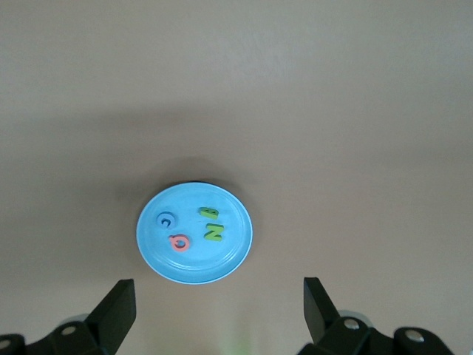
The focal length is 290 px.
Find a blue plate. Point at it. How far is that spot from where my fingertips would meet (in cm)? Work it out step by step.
Where the fingertips would meet: at (219, 282), depth: about 16.4 cm
Blue plate: at (194, 228), depth: about 51.0 cm
Ahead = object depth - fingertip depth = 51.0 - 16.4 = 34.6 cm
Right of the fingertips: about -6.6 cm
Down from the fingertips: about 2.9 cm
Distance = sqrt(ahead^2 + right^2 + down^2) = sqrt(34.6^2 + (-6.6)^2 + 2.9^2) = 35.3 cm
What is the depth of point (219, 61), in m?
0.431
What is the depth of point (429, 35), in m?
0.450
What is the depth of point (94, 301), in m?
0.541
